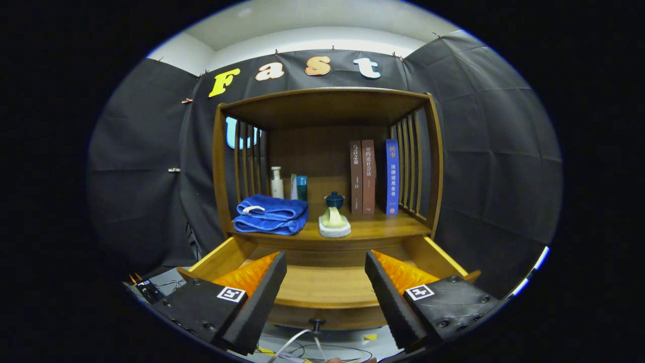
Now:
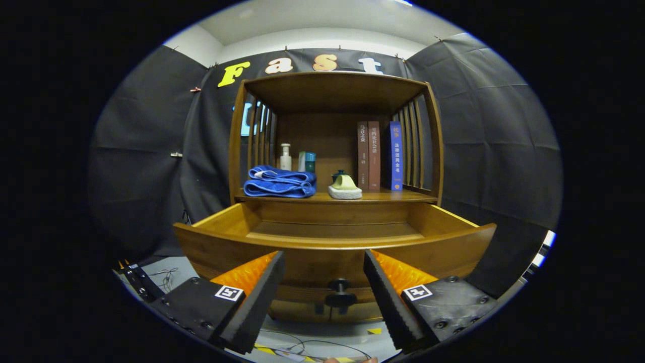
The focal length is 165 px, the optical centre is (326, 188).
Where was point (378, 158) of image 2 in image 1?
[372, 181]
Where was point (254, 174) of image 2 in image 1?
[242, 210]
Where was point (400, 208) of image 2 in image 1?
[392, 239]
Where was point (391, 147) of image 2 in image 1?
[387, 168]
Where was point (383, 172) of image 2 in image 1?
[378, 195]
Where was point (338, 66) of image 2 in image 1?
[332, 69]
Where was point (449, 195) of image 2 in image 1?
[451, 205]
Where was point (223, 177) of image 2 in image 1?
hidden
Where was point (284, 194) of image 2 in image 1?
[272, 231]
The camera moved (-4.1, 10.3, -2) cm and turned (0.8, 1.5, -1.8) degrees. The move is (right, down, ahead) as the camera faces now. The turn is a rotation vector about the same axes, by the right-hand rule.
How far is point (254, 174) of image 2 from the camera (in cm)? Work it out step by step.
In image 1: (242, 210)
Lens distortion: too large to triangulate
Depth by eye ~ 40.6 cm
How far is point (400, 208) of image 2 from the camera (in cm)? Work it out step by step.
In image 1: (392, 239)
Lens distortion: too large to triangulate
Depth by eye ~ 48.1 cm
